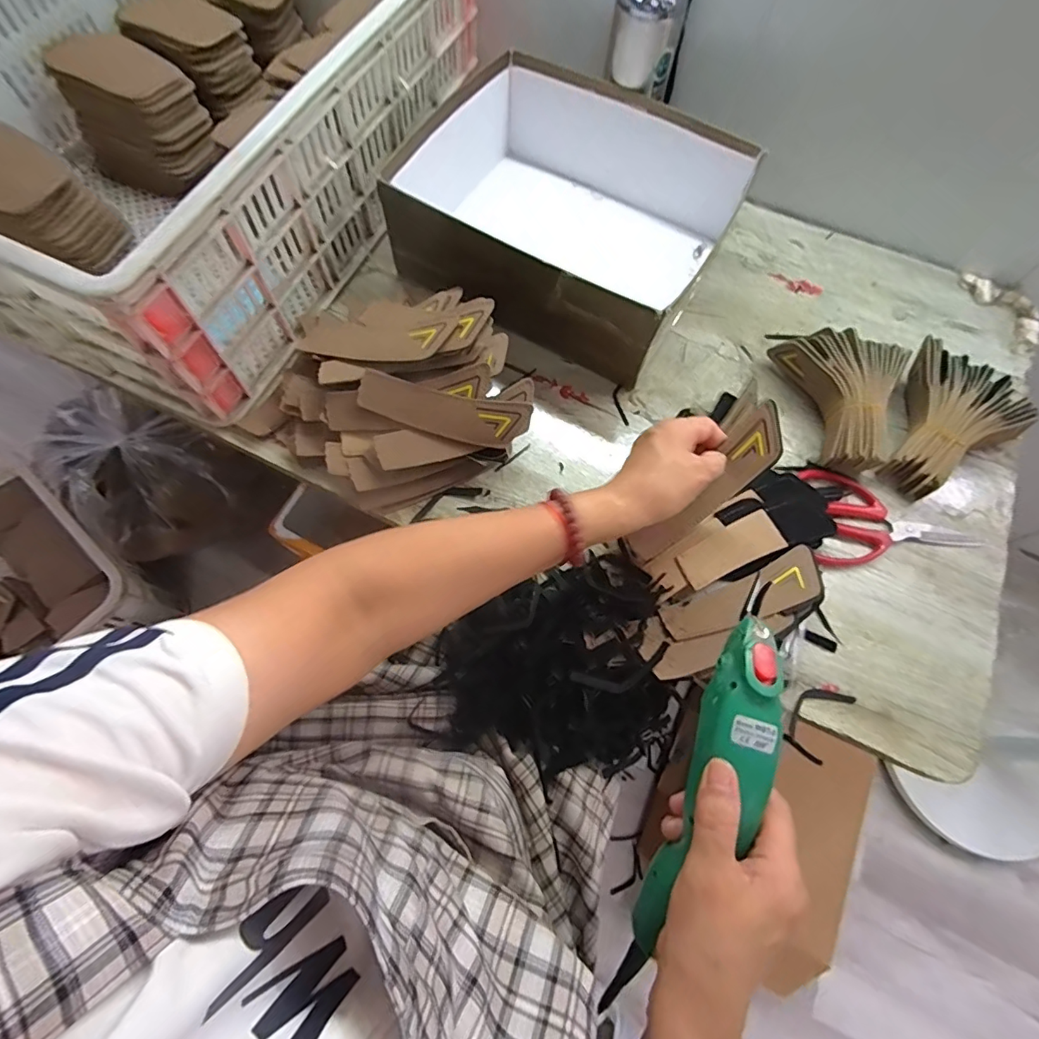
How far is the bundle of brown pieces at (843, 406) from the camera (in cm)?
53.1
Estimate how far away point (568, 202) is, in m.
0.521
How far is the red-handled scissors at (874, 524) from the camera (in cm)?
50.5
